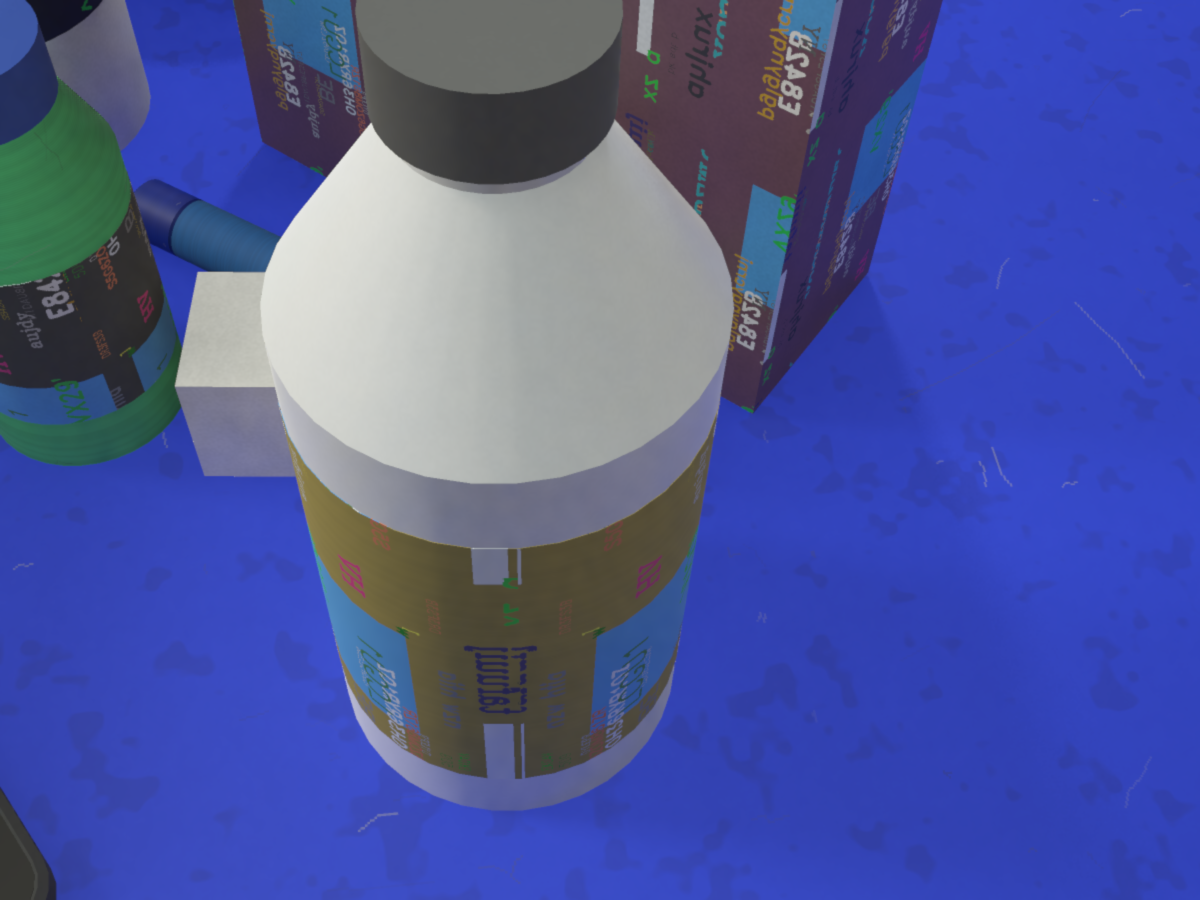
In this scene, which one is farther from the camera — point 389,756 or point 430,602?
point 389,756

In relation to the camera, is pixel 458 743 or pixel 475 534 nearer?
pixel 475 534

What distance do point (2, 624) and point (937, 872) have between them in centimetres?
18.9

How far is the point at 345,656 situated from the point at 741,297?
0.366ft

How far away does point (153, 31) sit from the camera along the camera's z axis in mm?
394

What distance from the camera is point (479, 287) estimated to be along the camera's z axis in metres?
0.168

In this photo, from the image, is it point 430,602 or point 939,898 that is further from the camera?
point 939,898

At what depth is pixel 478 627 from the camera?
20.7 cm

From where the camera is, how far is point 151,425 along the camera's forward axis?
12.14 inches

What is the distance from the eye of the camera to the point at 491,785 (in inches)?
10.02

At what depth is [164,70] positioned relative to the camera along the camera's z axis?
0.384m

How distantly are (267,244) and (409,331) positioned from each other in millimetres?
168

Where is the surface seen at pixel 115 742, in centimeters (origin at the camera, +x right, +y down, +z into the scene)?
(-9.3, 5.6, 26.9)

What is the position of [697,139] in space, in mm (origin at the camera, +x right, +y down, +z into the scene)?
(19, -60, 272)

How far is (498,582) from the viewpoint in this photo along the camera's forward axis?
19.7 centimetres

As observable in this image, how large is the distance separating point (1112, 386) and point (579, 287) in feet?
0.659

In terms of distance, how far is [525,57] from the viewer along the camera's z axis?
0.153m

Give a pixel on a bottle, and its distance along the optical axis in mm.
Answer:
(500, 399), 173 mm
